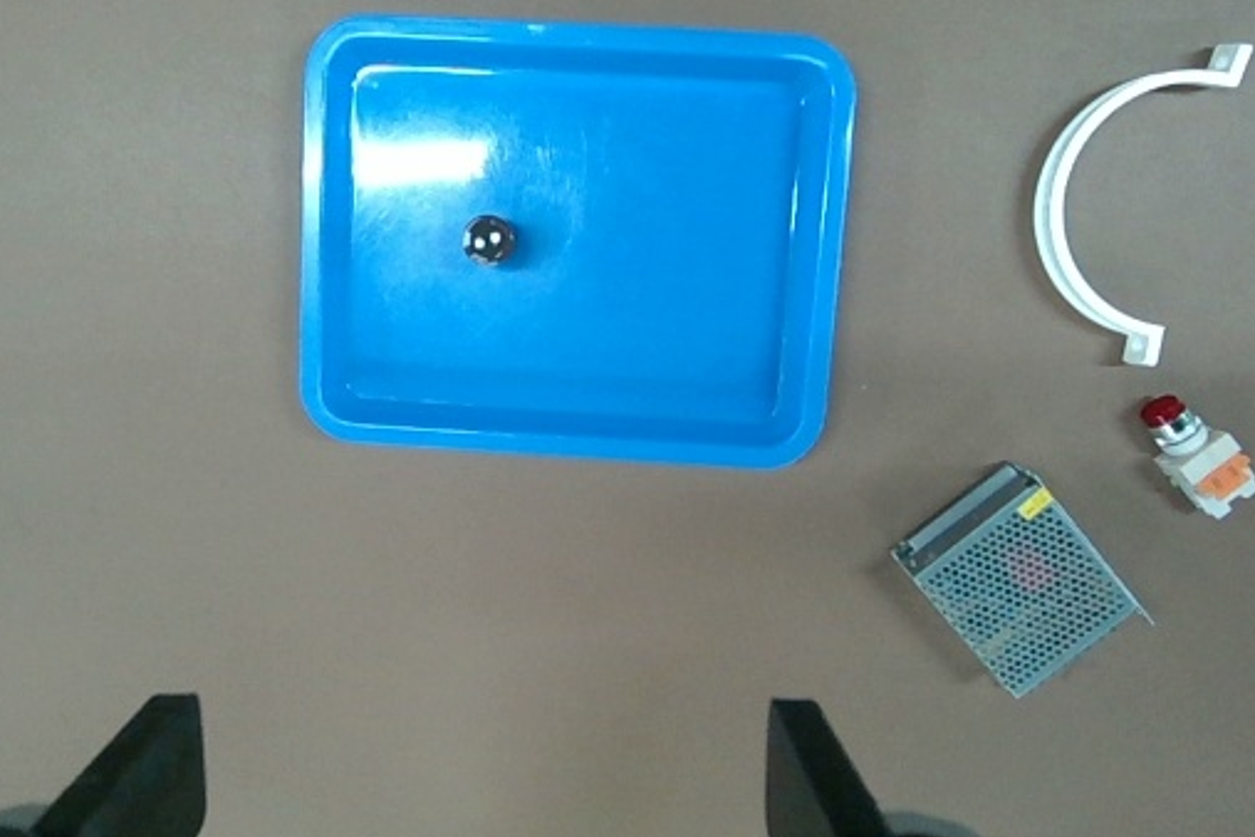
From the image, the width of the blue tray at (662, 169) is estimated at 33.3 cm.
